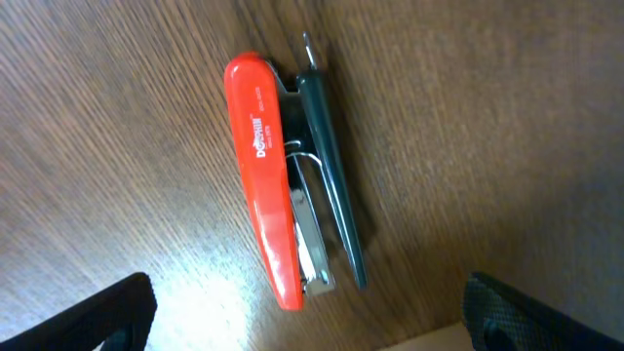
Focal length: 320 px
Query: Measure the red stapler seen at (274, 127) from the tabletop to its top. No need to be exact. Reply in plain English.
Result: I'd say 22 millimetres.
